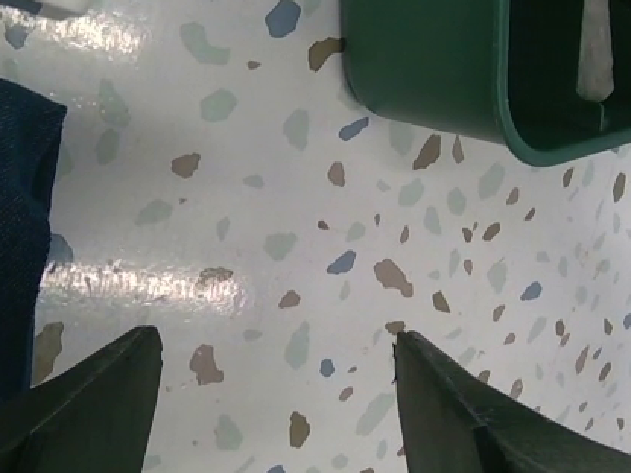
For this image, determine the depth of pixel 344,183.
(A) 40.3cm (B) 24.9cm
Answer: (B)
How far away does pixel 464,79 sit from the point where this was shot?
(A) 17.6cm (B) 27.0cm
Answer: (A)
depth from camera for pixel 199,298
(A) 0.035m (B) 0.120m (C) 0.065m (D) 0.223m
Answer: (D)
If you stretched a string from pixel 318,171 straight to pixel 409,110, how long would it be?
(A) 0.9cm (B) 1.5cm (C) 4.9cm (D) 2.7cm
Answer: (C)
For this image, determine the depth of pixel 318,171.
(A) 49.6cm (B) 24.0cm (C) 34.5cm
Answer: (B)
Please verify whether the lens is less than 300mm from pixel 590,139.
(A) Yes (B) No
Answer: (A)
